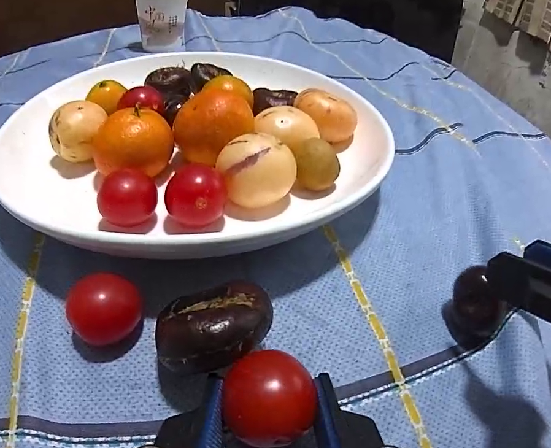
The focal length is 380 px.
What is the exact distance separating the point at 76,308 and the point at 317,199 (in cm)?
13.5

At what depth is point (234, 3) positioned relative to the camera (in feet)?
3.939

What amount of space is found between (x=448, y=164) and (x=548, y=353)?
0.159m

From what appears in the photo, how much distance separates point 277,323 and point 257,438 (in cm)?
6.3

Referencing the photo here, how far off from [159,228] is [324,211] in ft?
0.263

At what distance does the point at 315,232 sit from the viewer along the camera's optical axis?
0.666 feet

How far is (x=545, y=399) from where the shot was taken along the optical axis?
0.429 ft

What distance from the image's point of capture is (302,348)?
0.148 m

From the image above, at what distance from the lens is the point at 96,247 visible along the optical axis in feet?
0.446

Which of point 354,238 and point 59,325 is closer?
point 59,325

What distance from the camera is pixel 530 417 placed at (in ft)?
0.407

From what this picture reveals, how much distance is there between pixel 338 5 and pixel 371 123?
4.139 feet

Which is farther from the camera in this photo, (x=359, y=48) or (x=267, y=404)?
(x=359, y=48)

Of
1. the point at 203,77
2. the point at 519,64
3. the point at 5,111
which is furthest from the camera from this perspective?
the point at 519,64

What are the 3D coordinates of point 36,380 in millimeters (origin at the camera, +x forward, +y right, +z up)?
(118, -96, -58)

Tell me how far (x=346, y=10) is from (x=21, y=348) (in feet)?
4.855

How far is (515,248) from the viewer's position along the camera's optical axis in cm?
21.5

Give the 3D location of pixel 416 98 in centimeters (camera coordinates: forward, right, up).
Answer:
(36.2, 14.5, 13.6)

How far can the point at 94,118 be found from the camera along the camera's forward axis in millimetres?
199

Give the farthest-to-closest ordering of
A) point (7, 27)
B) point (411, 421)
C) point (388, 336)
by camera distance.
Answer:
point (7, 27)
point (388, 336)
point (411, 421)

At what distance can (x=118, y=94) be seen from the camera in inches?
8.94

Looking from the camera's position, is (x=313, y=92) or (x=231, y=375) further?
(x=313, y=92)

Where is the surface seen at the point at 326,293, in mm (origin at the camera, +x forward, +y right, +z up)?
(172, 24, -32)
